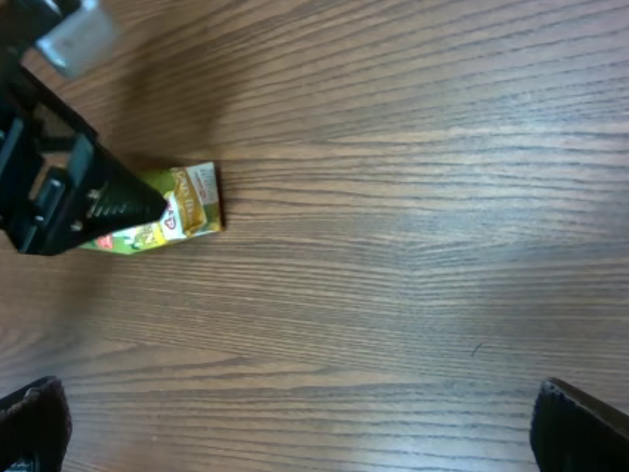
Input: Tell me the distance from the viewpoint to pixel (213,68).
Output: 37.8 cm, roughly.
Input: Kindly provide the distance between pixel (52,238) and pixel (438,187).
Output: Somewhere around 22.9 cm.
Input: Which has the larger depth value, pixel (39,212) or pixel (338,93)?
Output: Pixel (338,93), it's more distant.
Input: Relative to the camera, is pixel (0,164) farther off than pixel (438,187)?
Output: Nope.
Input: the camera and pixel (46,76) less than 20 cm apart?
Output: Nope.
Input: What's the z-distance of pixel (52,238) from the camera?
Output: The camera is 24.1 cm from pixel (52,238).
